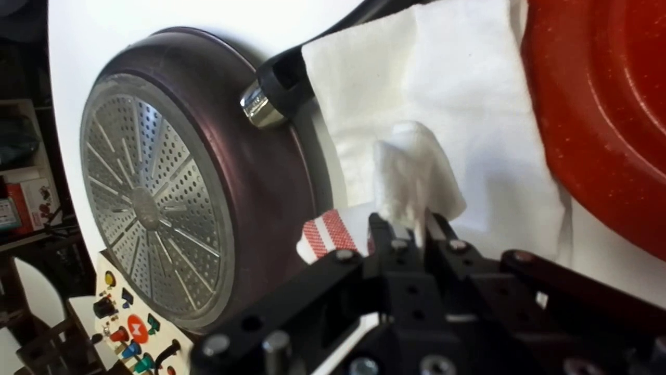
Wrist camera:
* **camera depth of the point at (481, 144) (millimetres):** 227
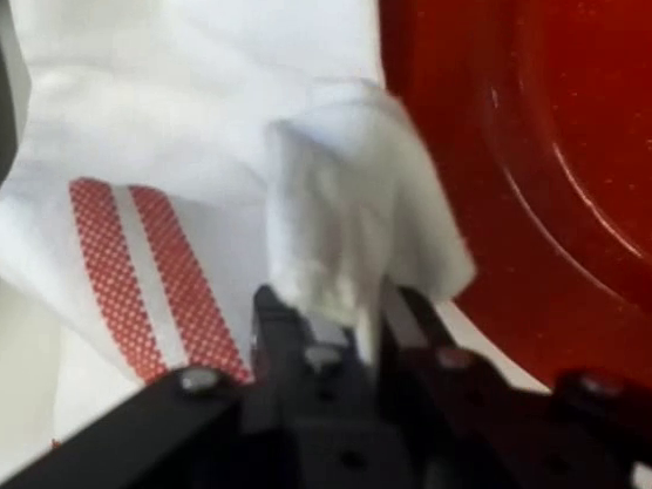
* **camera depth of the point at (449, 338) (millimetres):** 146
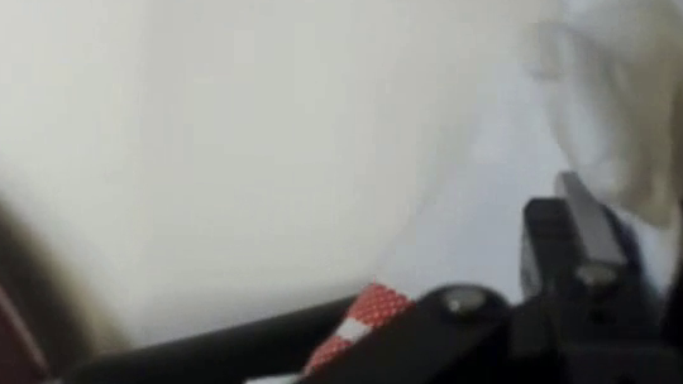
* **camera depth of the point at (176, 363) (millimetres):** 222
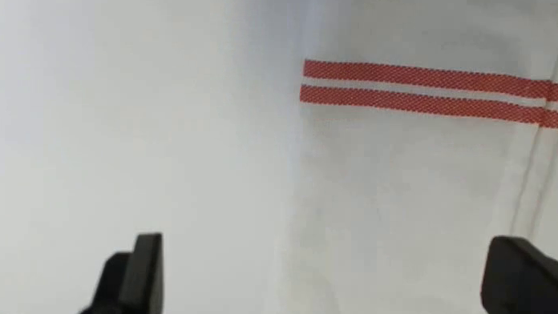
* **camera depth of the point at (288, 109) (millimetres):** 348
